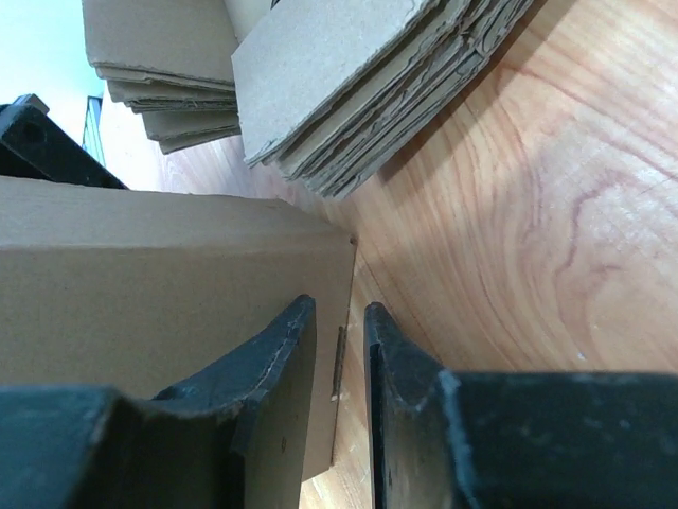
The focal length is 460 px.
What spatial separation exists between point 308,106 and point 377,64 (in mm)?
19

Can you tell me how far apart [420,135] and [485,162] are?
0.087 feet

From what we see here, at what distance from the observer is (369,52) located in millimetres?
101

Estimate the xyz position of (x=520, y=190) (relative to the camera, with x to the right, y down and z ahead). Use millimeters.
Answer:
(45, -16, 111)

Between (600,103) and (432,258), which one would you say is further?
(432,258)

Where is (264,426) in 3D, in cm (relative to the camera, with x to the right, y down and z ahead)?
(-1.2, 2.8, 7.5)

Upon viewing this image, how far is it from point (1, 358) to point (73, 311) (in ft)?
0.054

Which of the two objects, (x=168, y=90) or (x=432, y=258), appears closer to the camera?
(x=432, y=258)

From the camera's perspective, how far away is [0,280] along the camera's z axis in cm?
9.8

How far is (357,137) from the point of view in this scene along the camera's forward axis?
0.122m

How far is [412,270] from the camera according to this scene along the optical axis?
0.142 metres

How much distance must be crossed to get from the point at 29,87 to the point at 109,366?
637mm

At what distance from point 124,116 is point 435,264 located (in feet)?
1.439

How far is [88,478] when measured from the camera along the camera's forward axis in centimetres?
3.3

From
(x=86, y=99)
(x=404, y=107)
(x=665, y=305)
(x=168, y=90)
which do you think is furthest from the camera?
(x=86, y=99)

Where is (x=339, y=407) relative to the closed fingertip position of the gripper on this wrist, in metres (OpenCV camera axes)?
(0.000, 0.042, 0.026)

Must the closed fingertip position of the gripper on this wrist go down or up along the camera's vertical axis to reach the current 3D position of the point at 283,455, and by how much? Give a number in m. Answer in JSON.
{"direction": "down", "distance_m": 0.024}

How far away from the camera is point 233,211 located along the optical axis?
16.1 cm

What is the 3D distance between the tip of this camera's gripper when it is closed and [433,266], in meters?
0.035

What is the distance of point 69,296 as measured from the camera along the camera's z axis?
4.23 inches

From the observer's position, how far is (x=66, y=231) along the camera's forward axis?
0.368 feet

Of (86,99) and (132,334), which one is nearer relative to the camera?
(132,334)

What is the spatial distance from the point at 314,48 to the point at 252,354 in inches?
3.09

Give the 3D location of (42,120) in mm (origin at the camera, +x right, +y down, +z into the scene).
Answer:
(-115, -52, 180)

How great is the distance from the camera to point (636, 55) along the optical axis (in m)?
0.089

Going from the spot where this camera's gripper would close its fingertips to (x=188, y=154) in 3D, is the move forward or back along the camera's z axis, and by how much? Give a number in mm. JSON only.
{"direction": "forward", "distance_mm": 161}

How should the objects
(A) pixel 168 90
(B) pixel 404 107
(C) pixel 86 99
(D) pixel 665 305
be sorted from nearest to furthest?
1. (D) pixel 665 305
2. (B) pixel 404 107
3. (A) pixel 168 90
4. (C) pixel 86 99
